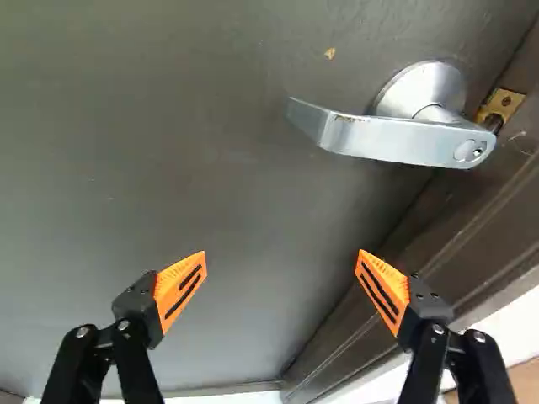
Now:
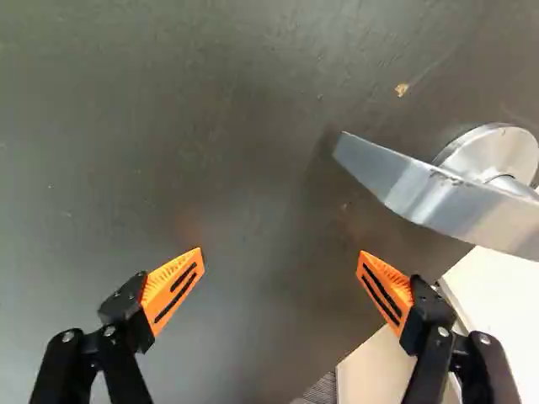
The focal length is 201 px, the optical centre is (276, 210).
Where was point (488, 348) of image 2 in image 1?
on the gripper
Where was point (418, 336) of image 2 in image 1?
on the gripper
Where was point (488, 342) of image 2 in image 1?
on the gripper
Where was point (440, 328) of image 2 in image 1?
on the gripper
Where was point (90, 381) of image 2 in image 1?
on the gripper
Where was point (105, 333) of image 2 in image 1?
on the gripper
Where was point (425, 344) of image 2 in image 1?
on the gripper
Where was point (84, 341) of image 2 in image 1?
on the gripper
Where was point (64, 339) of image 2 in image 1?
on the gripper
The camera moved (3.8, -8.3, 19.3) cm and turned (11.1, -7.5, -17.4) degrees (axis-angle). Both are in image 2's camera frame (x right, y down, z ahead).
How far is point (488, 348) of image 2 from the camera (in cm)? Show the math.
Same point in image 1: it moves with the camera, so can't triangulate
Depth by eye ≈ 9.1 cm
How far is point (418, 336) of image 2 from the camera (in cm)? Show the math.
Same point in image 1: it moves with the camera, so can't triangulate
Depth by eye ≈ 10.7 cm
